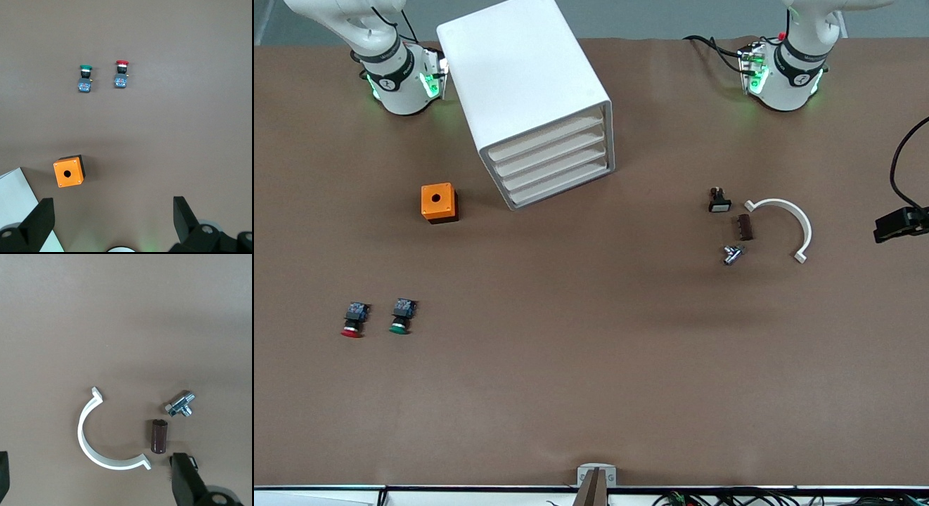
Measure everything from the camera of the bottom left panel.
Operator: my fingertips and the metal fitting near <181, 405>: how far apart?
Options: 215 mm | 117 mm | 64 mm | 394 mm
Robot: 394 mm
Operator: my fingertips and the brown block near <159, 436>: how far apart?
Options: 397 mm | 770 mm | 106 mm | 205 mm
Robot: 397 mm
